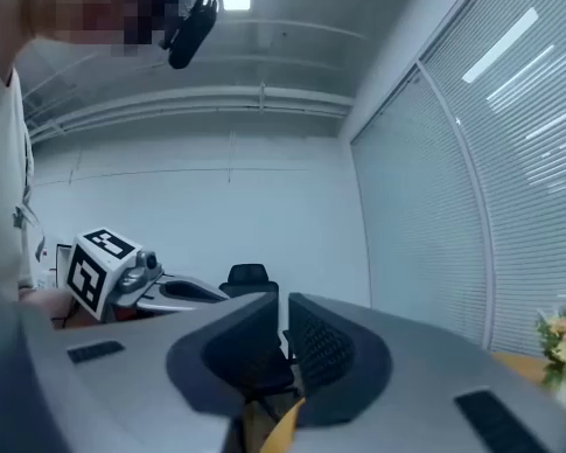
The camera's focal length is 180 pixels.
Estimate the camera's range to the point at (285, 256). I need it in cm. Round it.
About 189 cm
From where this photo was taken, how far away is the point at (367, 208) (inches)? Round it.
About 67 in
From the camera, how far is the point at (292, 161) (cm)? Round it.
About 209 cm
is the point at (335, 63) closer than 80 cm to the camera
No
